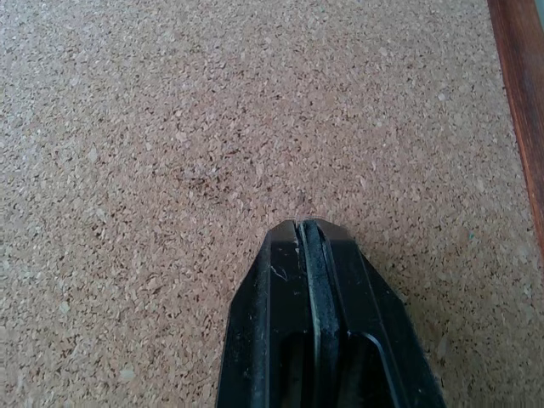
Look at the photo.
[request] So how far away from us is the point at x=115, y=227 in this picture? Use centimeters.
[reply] 11.1 cm
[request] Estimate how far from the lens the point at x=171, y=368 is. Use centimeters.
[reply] 9.4 cm
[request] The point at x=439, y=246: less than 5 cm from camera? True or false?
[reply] false
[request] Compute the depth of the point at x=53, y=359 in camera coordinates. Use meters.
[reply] 0.097 m
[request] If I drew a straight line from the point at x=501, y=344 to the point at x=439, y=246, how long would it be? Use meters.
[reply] 0.031 m
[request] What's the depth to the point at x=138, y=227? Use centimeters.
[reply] 11.1 cm
